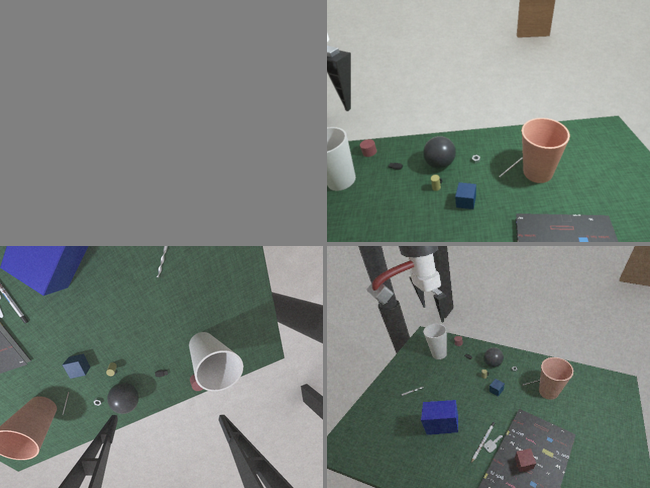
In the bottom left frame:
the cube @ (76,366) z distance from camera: 34.0 cm.
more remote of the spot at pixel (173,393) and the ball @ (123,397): The spot at pixel (173,393).
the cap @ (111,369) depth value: 35.3 cm.
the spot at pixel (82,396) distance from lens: 41.8 cm.
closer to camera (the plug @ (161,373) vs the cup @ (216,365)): The cup.
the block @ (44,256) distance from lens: 20.8 cm.
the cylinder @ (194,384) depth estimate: 38.6 cm.
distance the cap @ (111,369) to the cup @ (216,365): 20.2 cm.
